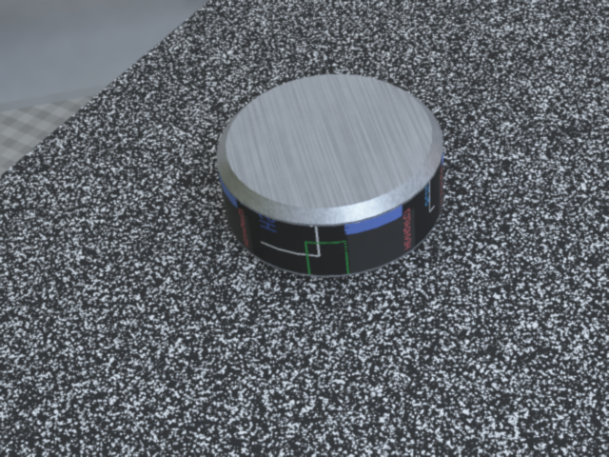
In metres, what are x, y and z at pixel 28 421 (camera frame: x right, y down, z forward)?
(-0.094, 0.065, 0.384)

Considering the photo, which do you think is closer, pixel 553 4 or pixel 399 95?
pixel 399 95

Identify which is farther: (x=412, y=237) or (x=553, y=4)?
(x=553, y=4)

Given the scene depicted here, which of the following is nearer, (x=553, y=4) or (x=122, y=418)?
(x=122, y=418)

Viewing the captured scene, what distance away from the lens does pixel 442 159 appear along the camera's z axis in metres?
0.417

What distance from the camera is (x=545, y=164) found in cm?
45.3

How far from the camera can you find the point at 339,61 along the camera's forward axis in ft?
1.685

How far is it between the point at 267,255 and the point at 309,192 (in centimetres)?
3.2

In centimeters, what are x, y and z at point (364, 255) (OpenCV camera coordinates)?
(2.2, 1.0, 40.8)

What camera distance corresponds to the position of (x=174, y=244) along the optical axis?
0.439 m

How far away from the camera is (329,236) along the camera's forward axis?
0.399m

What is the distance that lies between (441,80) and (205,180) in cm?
11.5

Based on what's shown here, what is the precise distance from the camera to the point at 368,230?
1.311 feet

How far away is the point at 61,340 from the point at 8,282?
0.130 ft

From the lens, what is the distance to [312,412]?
376 millimetres

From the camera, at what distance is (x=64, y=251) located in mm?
441

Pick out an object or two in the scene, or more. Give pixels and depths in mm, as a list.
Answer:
- can [332,174]: 407 mm

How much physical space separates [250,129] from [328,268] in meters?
0.062
